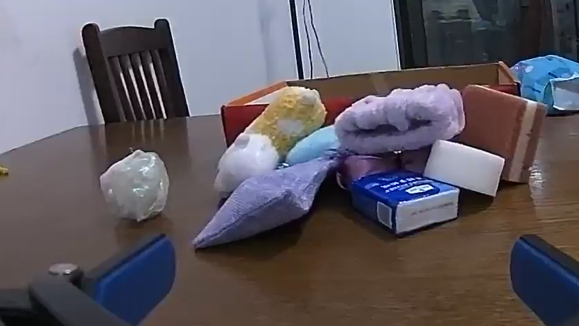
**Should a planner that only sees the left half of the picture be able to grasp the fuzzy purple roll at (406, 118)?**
no

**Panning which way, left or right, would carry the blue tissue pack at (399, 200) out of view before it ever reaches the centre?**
left

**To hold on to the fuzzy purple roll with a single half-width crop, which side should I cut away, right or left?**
left

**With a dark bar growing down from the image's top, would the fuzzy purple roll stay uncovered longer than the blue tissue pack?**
no

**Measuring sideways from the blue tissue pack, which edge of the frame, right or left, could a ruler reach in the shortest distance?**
right

